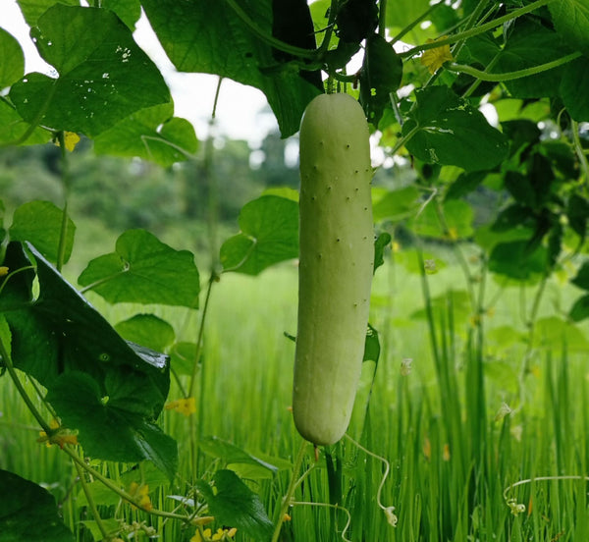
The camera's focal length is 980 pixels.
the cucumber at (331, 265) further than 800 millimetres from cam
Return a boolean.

false

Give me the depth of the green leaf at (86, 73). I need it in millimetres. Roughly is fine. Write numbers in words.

seven hundred four millimetres

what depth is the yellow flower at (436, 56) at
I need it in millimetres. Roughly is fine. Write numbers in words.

seven hundred twenty-seven millimetres

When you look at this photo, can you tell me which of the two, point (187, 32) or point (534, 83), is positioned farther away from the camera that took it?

point (534, 83)

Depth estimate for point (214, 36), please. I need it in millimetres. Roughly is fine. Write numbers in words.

seven hundred ten millimetres

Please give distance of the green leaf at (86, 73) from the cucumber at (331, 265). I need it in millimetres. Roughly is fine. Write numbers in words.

two hundred thirty-seven millimetres

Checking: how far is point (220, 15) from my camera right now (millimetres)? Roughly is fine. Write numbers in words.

seven hundred seven millimetres

